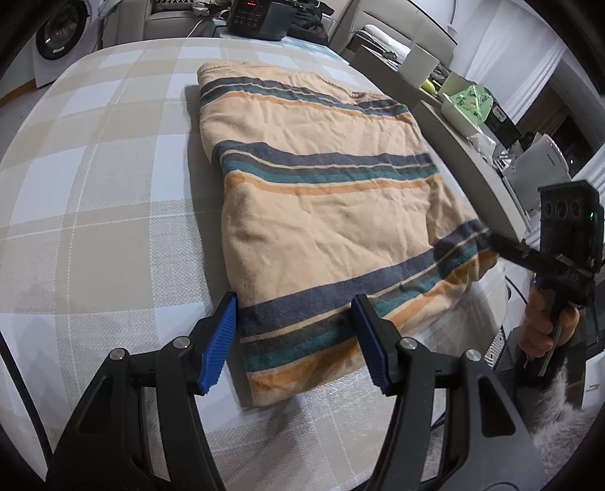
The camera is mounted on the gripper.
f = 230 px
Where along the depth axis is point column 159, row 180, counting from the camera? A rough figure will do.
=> Depth: 6 inches.
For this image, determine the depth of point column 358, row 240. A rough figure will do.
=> Roughly 7 inches from the viewpoint.
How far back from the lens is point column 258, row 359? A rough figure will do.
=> Point column 258, row 359 sits about 4 inches away.
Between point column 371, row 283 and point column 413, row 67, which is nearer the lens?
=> Point column 371, row 283 is the nearer one.
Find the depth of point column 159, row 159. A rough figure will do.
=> That's 6 inches.
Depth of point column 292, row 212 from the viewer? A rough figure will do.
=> Roughly 6 inches.
